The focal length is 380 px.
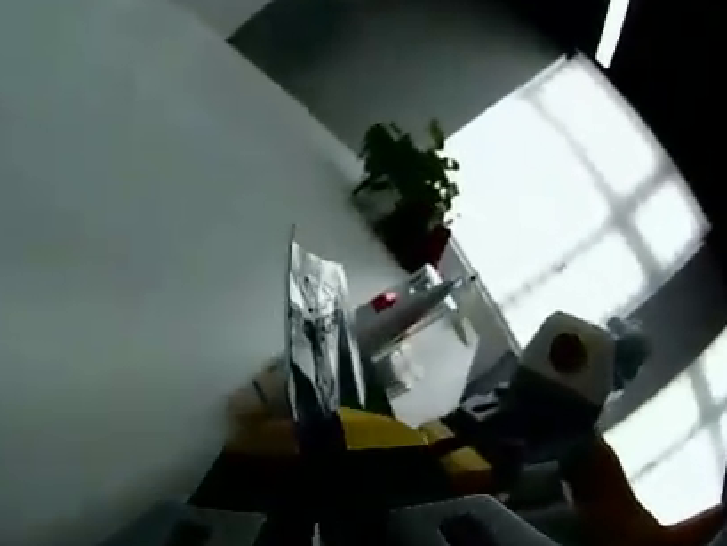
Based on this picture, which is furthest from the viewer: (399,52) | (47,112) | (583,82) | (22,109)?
(399,52)

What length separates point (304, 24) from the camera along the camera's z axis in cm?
280.0

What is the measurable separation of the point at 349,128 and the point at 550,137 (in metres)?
1.518

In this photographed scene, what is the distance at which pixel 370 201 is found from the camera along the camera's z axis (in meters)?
1.169

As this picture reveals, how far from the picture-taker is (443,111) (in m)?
2.538

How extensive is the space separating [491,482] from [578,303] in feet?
8.313

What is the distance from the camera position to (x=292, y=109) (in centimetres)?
117.2

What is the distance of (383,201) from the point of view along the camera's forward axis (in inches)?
44.86

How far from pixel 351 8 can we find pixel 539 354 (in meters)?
3.406

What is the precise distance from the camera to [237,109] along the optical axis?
0.658 meters

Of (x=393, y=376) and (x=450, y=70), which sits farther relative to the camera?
(x=450, y=70)

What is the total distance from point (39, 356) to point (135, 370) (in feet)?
0.211

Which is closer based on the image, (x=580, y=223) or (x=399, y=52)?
(x=580, y=223)

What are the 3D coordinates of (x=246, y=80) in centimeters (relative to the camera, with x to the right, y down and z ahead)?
(-30.1, -50.5, 86.6)

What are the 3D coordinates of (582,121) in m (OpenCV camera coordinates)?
(1.636, -1.035, 2.253)

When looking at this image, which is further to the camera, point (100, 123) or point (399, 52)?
point (399, 52)

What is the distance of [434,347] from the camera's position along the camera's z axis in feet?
3.100

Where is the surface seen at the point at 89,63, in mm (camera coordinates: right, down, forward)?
(-301, -231, 288)

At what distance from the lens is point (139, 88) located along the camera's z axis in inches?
14.41

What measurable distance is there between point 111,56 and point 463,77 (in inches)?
105.72

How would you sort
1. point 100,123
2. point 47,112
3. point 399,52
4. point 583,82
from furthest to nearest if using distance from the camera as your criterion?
point 399,52 > point 583,82 > point 100,123 > point 47,112

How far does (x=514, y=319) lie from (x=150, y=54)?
2486 mm

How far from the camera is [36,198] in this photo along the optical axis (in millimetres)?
176
